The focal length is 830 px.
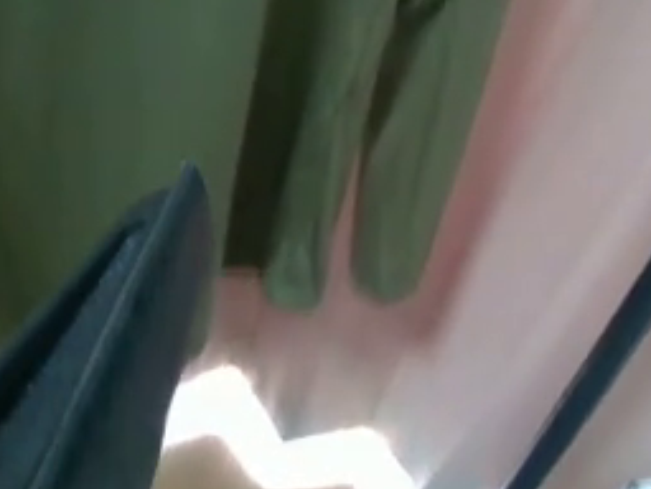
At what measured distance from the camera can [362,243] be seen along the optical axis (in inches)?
26.96

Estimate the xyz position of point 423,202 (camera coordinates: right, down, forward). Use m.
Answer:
(0.077, -0.032, 0.639)

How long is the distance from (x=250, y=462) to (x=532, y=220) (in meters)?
0.457

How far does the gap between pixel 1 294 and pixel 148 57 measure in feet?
0.675

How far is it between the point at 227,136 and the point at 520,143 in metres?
0.299

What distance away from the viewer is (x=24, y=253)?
58.7 centimetres

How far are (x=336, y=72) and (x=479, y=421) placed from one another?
54.4 cm

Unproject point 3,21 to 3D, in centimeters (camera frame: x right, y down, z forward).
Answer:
(-17.0, -11.9, 47.5)

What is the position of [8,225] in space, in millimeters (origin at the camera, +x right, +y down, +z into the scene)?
(-199, -12, 567)

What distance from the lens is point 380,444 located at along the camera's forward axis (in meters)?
1.020

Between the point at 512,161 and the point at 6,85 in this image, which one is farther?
the point at 512,161

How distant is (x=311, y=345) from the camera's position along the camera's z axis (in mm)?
990

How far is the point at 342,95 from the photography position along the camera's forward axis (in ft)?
1.855

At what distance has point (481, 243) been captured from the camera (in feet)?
2.667

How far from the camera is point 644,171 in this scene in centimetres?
70.4

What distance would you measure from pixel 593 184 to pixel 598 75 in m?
0.108

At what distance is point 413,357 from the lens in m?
0.939

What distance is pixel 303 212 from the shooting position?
634 millimetres

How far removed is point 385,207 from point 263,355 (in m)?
0.414
